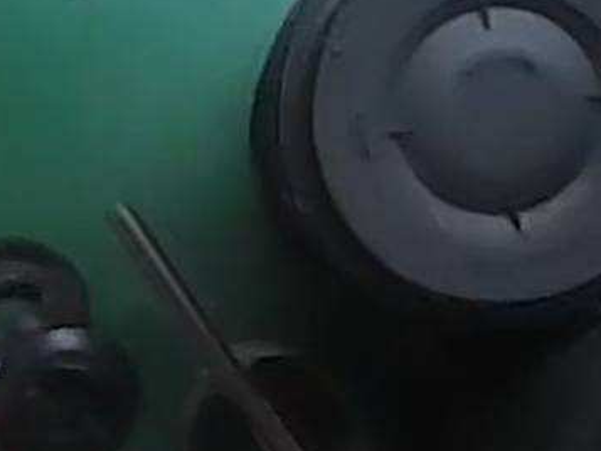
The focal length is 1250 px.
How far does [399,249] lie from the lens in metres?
0.41

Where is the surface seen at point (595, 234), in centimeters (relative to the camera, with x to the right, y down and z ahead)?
(9.4, 0.3, 41.8)

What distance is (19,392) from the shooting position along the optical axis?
1.623 feet

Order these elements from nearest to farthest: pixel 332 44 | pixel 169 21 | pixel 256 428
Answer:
1. pixel 332 44
2. pixel 256 428
3. pixel 169 21

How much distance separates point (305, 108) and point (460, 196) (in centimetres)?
5.8

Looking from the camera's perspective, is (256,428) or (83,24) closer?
(256,428)

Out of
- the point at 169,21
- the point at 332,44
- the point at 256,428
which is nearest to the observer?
the point at 332,44

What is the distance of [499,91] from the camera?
41.4 cm

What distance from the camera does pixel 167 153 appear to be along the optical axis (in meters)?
0.52

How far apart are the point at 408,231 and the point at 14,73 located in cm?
19.7

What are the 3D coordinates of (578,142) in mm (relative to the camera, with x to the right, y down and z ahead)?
(89, -27, 417)

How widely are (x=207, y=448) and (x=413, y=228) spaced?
133 mm

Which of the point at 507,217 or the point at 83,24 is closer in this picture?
the point at 507,217

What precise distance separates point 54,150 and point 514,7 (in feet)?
0.67

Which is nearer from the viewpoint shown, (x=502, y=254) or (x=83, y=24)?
(x=502, y=254)

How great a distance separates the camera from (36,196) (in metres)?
0.52

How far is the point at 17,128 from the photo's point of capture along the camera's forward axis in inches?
20.33

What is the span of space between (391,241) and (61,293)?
0.16m

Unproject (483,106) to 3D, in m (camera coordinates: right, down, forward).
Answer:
(0.059, -0.038, 0.414)

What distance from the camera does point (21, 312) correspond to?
1.673 ft

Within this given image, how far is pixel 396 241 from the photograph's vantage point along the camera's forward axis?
410mm

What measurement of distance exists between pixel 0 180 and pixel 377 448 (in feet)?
0.62

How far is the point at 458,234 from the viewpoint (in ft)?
1.36
